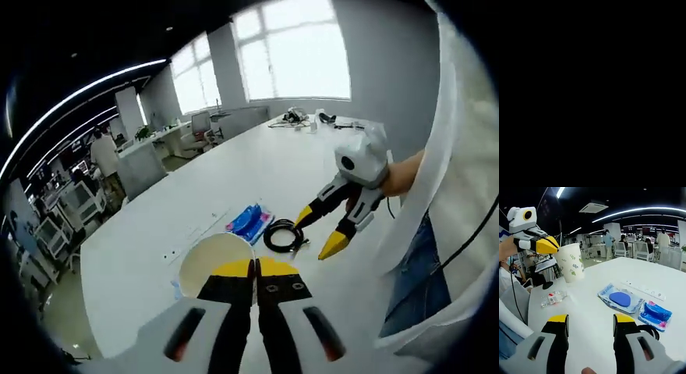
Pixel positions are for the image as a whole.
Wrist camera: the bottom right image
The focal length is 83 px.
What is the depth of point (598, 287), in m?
0.481
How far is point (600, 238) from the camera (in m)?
5.076
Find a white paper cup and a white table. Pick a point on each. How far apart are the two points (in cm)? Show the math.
White paper cup: pixel (570, 263), depth ~ 16.6 cm
White table: pixel (589, 315), depth ~ 30.4 cm
Offset in the image plane ~ 18.3 cm
Depth offset = 30.4 - 16.6 = 13.8 cm
Total distance = sqrt(offset in the image plane**2 + depth offset**2) = sqrt(18.3**2 + 13.8**2) = 22.9 cm
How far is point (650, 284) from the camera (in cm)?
40.0
